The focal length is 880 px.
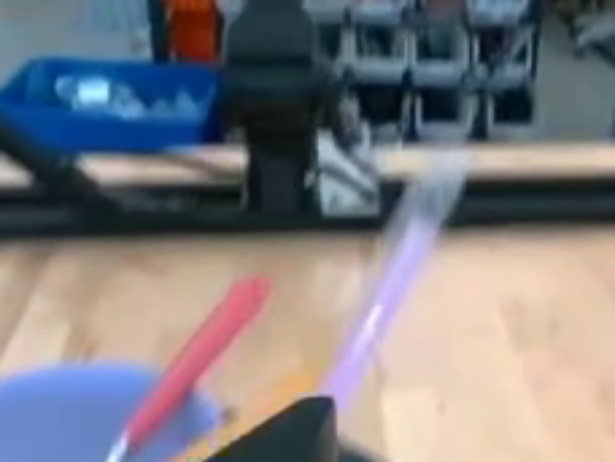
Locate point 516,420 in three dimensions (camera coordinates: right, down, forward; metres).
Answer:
(0.124, 0.111, 0.499)

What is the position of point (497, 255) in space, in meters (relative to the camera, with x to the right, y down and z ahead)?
(0.152, 0.019, 0.678)

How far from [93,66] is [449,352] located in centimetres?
213.2

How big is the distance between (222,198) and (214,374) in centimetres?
22.7

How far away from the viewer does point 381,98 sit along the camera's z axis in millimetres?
2357

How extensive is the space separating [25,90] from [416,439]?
2188mm

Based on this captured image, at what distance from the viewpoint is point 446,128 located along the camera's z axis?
239.0cm

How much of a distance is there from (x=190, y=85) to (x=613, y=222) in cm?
194.5

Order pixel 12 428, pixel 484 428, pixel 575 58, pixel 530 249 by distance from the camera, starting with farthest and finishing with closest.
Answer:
pixel 575 58
pixel 530 249
pixel 484 428
pixel 12 428

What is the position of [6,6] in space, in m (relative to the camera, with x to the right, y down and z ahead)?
(-1.234, -0.932, 3.918)

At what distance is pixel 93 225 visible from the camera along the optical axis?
2.339 feet

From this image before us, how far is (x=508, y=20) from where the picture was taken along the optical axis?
2207 millimetres

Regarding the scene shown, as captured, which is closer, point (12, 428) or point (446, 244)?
point (12, 428)

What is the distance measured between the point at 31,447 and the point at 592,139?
111.65 inches

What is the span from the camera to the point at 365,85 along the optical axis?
2.333m

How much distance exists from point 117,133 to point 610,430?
72.45 inches

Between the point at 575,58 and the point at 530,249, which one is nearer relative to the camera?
the point at 530,249

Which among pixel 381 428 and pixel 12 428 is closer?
pixel 12 428

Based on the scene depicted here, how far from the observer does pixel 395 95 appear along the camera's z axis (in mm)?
2339

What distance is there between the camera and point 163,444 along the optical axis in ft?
1.335

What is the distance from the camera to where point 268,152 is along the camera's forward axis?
69.7cm

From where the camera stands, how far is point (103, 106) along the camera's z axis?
2426 millimetres

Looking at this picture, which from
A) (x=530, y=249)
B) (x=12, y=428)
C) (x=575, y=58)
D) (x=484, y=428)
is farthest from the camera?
(x=575, y=58)
